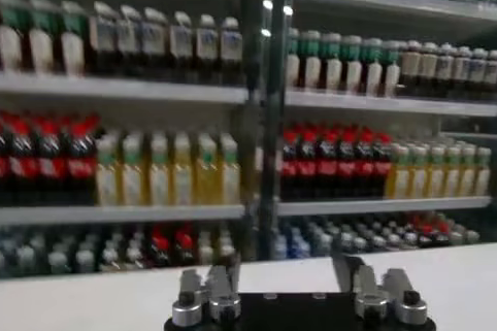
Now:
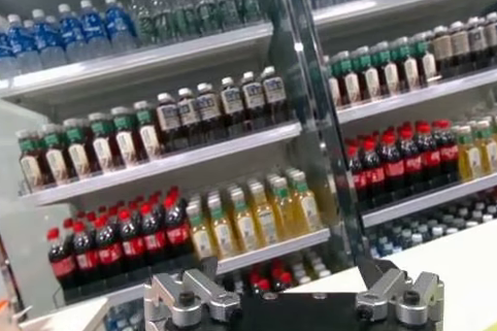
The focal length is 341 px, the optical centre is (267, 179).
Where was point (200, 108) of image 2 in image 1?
[142, 37]
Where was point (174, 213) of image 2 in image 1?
[83, 143]
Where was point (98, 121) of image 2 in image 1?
[10, 6]
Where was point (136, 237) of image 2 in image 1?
[29, 157]
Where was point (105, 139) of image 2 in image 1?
[16, 32]
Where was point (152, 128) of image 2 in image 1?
[79, 40]
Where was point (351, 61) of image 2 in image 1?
[319, 44]
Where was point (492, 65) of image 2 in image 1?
[448, 97]
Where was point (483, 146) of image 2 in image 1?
[413, 171]
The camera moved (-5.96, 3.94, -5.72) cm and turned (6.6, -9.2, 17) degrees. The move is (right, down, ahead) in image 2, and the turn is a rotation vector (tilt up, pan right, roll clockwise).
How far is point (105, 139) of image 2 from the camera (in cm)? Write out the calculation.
Match in image 1: (16, 32)
Lens distortion: small
With the camera's turn undone = (16, 32) rotated by (-6.6, 9.2, -17) degrees = (75, 149)
Parallax in x = 75 − 105 = -30 px
Pixels from centre = 75 − 267 = -192 px
Depth = (focal length × move right − pixels from centre × move ahead) / parallax = (341 × (-5.96) − (-192) × (-5.72)) / (-30) = (-2032.36 − 1098.24) / (-30) = -3130.6 / (-30) = 104.4 cm
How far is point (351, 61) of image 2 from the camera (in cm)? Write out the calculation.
Match in image 1: (319, 44)
Lens distortion: small
With the camera's turn undone = (319, 44) rotated by (-6.6, 9.2, -17) degrees = (337, 67)
Parallax in x = 337 − 351 = -14 px
Pixels from centre = 337 − 267 = 70 px
Depth = (focal length × move right − pixels from centre × move ahead) / parallax = (341 × (-5.96) − 70 × (-5.72)) / (-14) = (-2032.36 − (-400.4)) / (-14) = -1631.96 / (-14) = 116.6 cm
